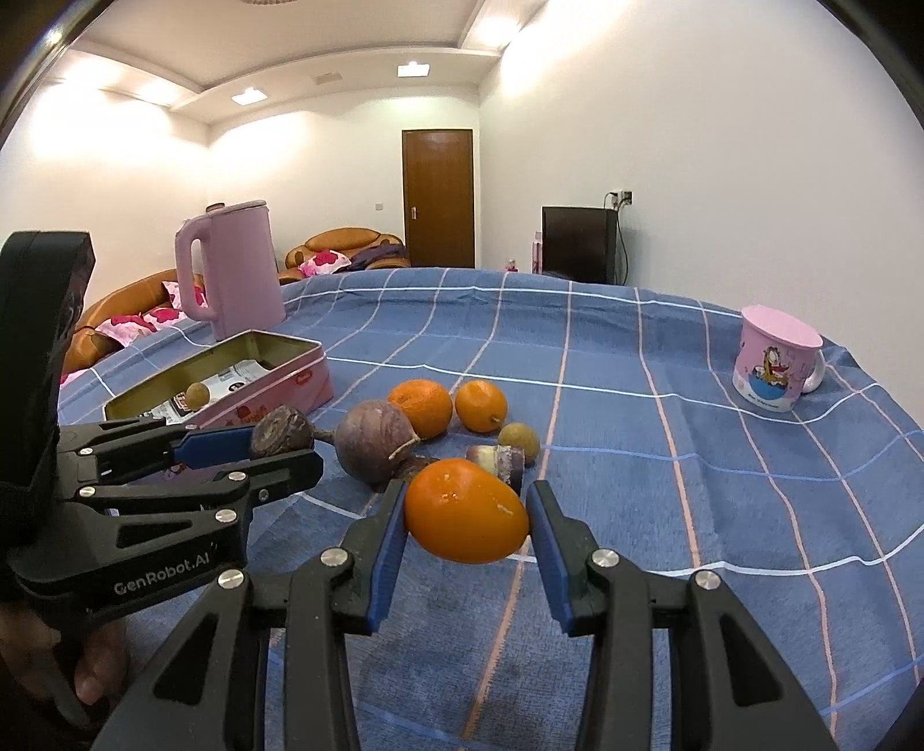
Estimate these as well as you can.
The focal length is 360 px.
Toward the pink cartoon mug: must the small yellow-green fruit at pixel column 514, row 434 shift left or right in the frame?
(a) left
(b) right
(b) right
With the orange at pixel column 463, row 515 as reference, choose right or left: where is the pink cartoon mug in the image?
(a) left
(b) right
(b) right
The pink cartoon mug remains still. In the picture, must the orange at pixel column 463, row 515 travel down or up to get to it?
(a) up
(b) down
(a) up
Seen from the camera, does the small yellow-green fruit at pixel column 514, row 434 have to move closer or farther to get over to the orange at pixel column 463, row 515?
(a) closer
(b) farther
(a) closer
If the robot picked up the orange at pixel column 463, row 515 and set it down at the pink cartoon mug, would the object move farther from the camera or closer to the camera?
(a) closer
(b) farther
(b) farther
Is the orange at pixel column 463, row 515 wider than a width of 0.8 inches?
(a) Yes
(b) No
(a) Yes
